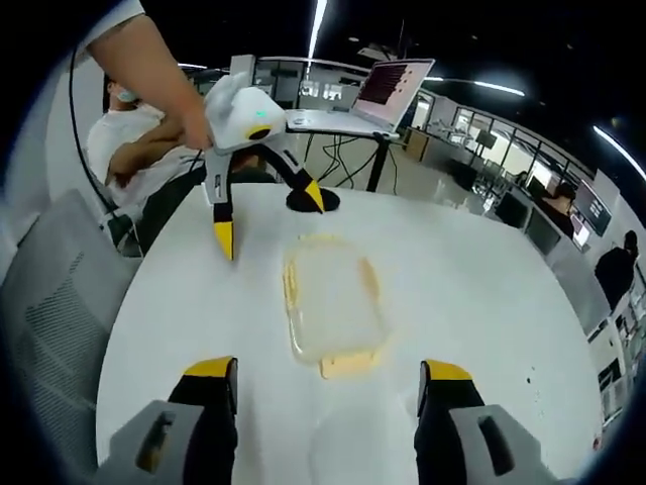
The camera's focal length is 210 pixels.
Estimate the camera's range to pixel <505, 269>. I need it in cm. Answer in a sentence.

The distance between the lens and pixel <505, 269> is 38.2 cm.

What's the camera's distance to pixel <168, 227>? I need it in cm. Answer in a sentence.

Relative to the camera, pixel <168, 227> sits at a depth of 29.8 cm.

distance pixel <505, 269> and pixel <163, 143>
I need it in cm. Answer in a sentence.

distance from pixel <505, 269> to pixel <163, 143> is roughly 115.1 cm

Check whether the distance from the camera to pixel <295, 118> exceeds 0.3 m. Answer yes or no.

yes

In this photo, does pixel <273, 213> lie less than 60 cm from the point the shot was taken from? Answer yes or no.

yes

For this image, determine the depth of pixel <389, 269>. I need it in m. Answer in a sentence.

The range from the camera to pixel <389, 269> is 0.309 m.

